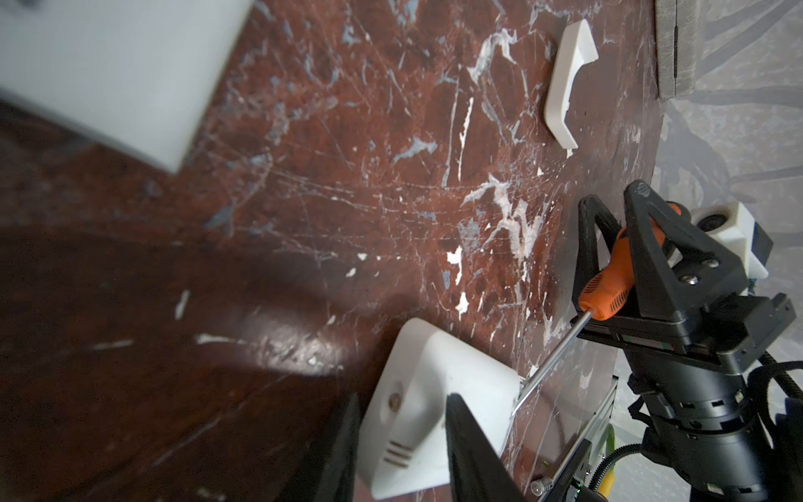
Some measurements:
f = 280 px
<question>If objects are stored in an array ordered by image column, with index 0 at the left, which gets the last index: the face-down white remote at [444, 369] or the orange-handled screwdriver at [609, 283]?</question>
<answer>the orange-handled screwdriver</answer>
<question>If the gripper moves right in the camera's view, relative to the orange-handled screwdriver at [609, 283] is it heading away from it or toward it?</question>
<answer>toward it</answer>
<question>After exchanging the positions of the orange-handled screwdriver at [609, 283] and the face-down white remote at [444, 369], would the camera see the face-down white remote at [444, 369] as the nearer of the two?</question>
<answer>no</answer>
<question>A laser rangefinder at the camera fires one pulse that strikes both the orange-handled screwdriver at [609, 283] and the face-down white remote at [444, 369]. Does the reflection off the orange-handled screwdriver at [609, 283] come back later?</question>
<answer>yes</answer>
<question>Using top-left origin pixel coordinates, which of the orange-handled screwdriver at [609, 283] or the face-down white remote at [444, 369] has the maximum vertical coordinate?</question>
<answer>the face-down white remote</answer>
